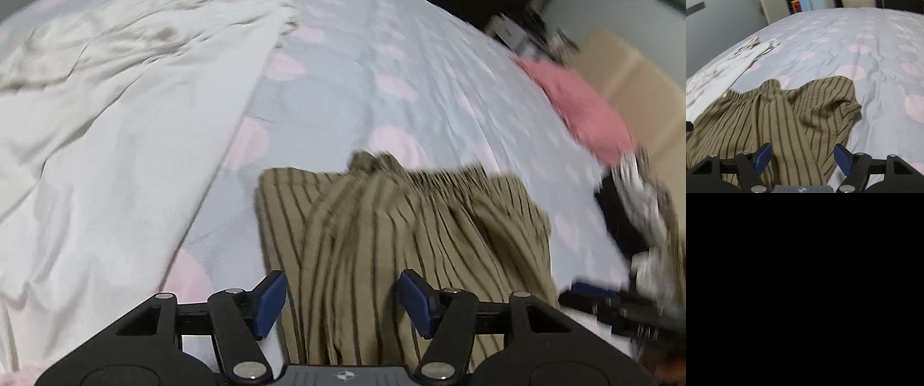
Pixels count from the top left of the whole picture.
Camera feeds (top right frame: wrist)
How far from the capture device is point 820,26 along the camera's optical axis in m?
0.752

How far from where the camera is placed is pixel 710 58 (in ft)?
4.793

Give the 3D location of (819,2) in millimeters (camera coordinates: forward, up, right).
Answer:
(3048, 2250, 333)

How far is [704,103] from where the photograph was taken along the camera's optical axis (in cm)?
37.2

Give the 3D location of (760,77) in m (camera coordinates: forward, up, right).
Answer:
(0.410, 0.054, -0.125)

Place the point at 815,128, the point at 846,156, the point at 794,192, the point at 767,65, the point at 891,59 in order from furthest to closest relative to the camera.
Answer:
1. the point at 767,65
2. the point at 891,59
3. the point at 815,128
4. the point at 846,156
5. the point at 794,192

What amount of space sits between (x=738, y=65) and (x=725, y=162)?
490 millimetres

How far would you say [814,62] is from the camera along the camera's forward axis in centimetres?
40.8

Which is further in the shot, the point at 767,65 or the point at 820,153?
the point at 767,65

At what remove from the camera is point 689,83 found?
48.3cm

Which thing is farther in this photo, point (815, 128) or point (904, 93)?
point (904, 93)

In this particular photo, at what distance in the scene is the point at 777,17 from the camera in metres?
2.181

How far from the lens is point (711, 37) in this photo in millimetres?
1418

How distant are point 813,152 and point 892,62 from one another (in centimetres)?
32.2

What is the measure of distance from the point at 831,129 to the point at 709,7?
1931 millimetres

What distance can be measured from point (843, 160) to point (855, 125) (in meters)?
0.131

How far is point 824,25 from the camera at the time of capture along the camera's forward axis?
0.742 m
